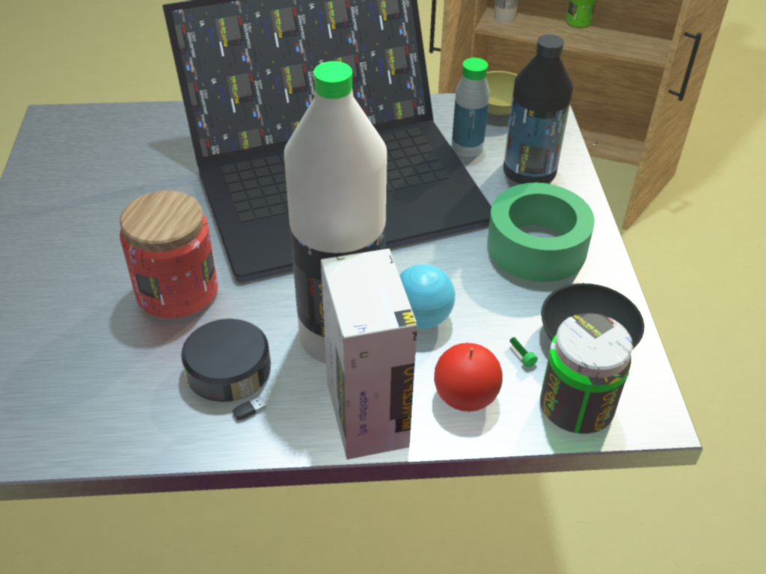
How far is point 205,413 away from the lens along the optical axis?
33.46 inches

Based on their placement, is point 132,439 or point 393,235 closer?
point 132,439

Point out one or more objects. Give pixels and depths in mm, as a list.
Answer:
- jar [168, 254]: 870 mm
- box [369, 352]: 714 mm

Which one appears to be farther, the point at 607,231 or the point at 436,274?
the point at 607,231

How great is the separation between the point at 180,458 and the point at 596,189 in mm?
602

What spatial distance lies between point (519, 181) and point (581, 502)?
2.719ft

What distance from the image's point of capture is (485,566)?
159.9 cm

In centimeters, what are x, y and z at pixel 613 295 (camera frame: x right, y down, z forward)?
(24.3, 0.9, 93.8)

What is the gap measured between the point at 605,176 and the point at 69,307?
1.768 m

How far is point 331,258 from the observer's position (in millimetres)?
758

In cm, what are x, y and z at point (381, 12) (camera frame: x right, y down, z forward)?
(-0.1, -34.9, 112.6)

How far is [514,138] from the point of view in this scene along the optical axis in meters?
1.070

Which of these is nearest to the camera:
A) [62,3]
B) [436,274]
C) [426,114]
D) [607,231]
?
[436,274]

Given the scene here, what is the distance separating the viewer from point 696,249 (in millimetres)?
2204

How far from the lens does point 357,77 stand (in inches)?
44.73

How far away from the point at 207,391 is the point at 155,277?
13.0cm

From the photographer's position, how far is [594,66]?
2.503 metres

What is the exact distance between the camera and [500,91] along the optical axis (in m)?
1.239
